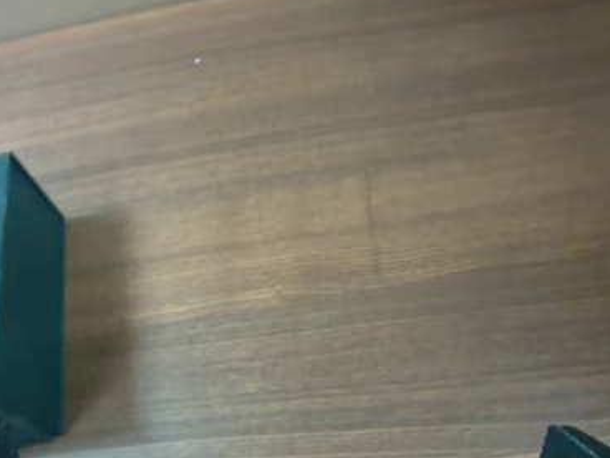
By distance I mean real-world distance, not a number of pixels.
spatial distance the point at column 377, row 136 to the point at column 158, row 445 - 282 millimetres
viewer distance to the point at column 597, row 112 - 430 millimetres
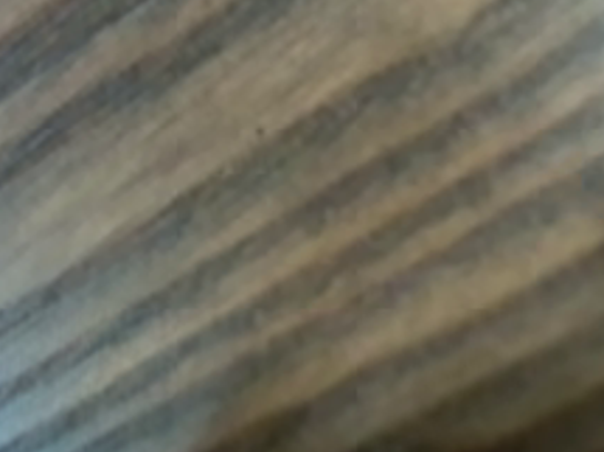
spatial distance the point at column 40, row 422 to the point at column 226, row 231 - 30 millimetres
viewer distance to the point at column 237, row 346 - 98 millimetres
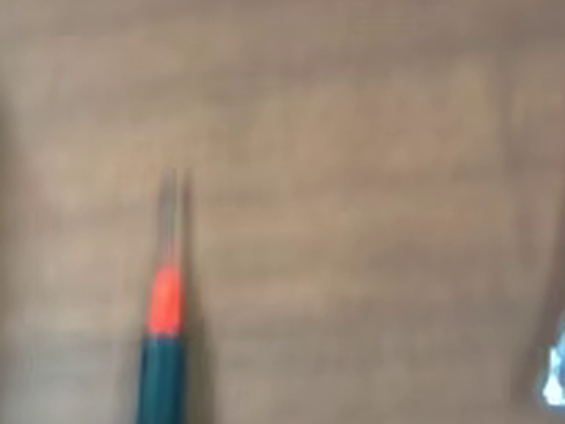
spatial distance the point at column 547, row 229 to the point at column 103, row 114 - 184 millimetres
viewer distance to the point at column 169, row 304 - 331 millimetres
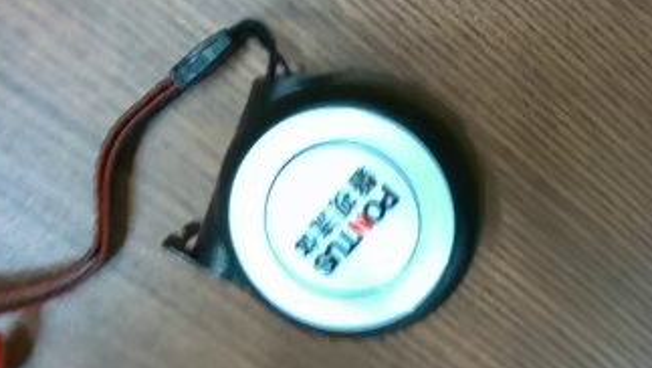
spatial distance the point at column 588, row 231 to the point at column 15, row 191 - 147 millimetres
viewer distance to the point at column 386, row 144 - 124 millimetres
